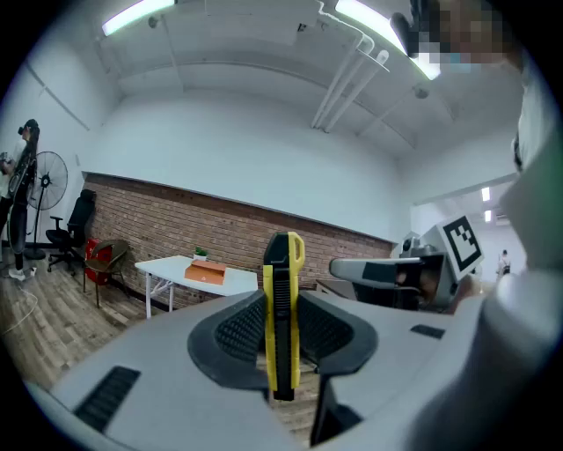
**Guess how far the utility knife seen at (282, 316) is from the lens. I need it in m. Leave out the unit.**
0.10

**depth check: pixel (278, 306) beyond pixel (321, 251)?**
no

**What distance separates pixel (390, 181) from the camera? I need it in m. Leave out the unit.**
1.92

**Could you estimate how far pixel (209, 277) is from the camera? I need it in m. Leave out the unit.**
0.72

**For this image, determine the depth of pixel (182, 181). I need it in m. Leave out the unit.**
1.21

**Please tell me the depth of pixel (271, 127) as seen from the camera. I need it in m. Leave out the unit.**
1.52

